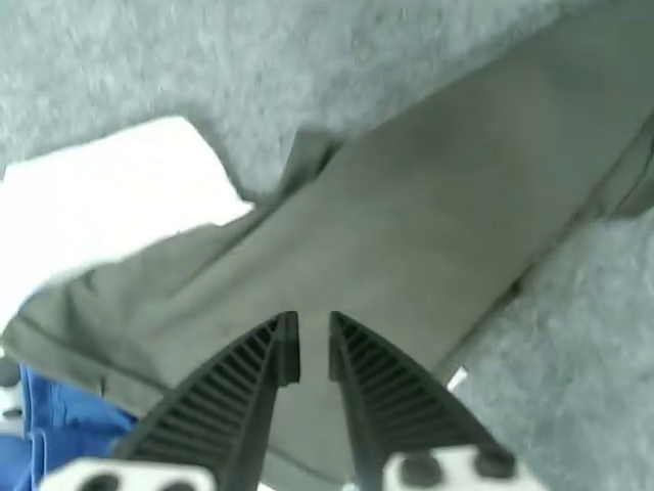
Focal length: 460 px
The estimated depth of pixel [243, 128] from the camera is 25.0 cm.
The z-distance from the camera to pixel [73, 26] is 25.6 cm.
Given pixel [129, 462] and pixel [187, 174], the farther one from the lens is pixel [187, 174].
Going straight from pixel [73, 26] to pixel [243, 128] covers 11.2 cm.
